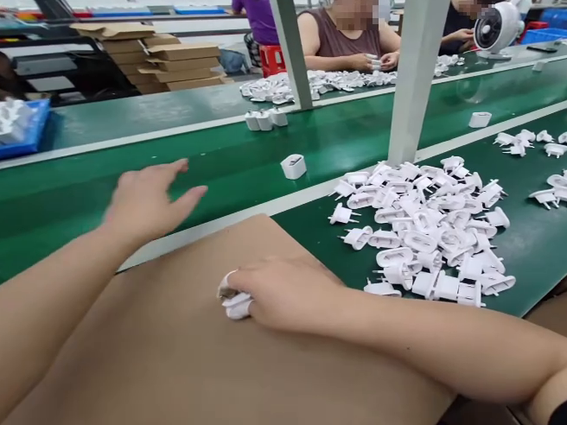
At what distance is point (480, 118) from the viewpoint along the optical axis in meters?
0.551

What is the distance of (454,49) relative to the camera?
1.288m

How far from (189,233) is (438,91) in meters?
1.772

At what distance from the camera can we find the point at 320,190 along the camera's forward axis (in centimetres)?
47.7

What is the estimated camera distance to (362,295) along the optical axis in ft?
0.796

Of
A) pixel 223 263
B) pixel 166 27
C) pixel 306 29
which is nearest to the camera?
pixel 223 263

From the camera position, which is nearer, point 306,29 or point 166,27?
point 306,29

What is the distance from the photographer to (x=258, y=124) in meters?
0.705

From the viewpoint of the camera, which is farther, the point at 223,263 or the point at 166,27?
the point at 166,27

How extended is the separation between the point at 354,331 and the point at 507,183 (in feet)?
1.444

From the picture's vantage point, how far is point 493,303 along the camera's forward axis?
10.75 inches

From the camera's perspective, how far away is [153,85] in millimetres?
2634

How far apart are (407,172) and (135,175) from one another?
395mm

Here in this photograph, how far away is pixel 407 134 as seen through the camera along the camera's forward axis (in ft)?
1.390

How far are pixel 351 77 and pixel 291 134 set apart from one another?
1.452ft

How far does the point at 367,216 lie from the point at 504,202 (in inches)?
9.74

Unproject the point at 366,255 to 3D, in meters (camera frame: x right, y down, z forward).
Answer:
(0.114, 0.081, 0.370)

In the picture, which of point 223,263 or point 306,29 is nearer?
point 223,263

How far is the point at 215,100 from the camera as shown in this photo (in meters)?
0.920

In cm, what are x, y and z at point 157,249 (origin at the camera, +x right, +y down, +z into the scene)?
(-15.5, 6.3, 44.6)

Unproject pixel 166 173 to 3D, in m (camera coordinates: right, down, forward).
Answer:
(-0.139, -0.069, 0.412)

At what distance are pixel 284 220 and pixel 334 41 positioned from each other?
109.4 cm

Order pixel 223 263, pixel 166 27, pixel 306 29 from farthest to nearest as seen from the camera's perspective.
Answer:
pixel 166 27, pixel 306 29, pixel 223 263
